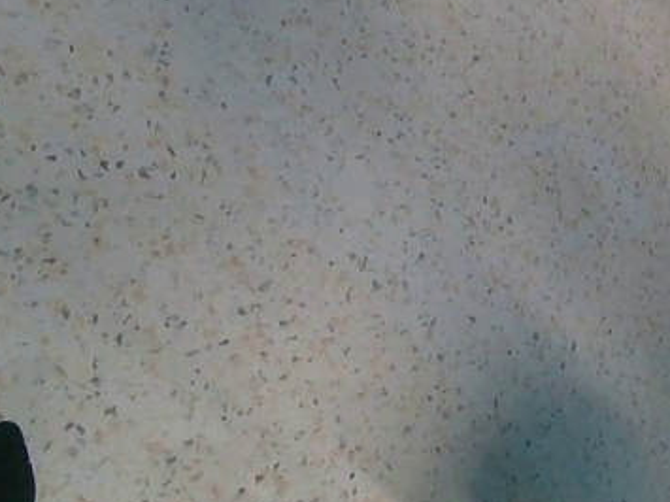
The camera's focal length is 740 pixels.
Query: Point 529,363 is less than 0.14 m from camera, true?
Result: No
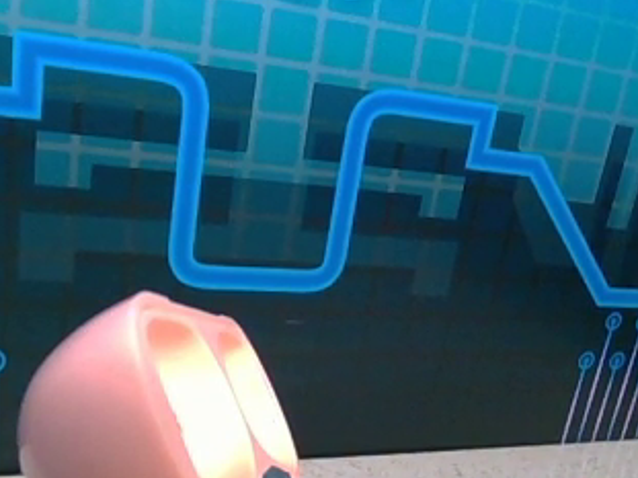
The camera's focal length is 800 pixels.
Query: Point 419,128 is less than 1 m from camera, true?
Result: Yes
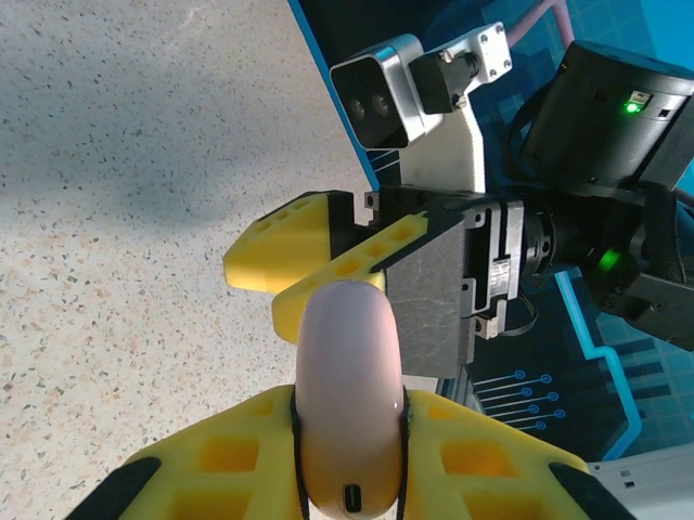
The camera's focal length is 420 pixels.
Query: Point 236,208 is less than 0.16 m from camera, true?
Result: No
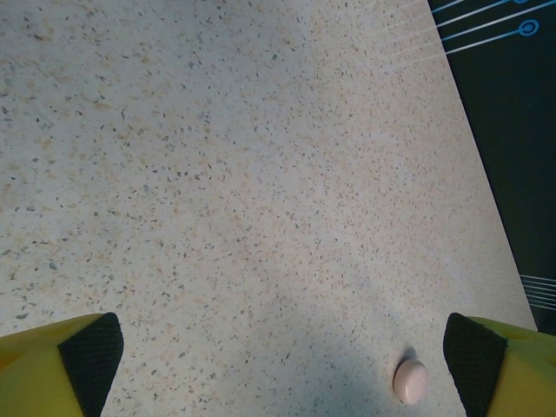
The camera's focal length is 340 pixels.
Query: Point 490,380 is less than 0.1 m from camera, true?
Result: Yes
